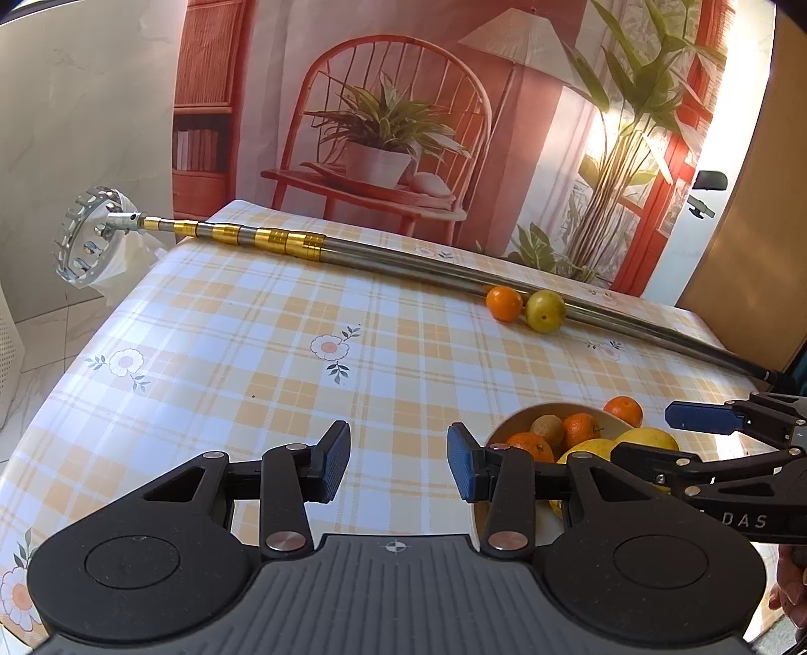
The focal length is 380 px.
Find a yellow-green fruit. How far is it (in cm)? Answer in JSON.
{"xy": [544, 306], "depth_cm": 37.3}
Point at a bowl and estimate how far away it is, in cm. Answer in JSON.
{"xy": [548, 524], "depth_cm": 20.2}
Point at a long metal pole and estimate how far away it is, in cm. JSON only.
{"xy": [312, 246], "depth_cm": 39.7}
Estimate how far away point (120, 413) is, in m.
0.20
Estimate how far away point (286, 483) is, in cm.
8.0
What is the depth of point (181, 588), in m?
0.04
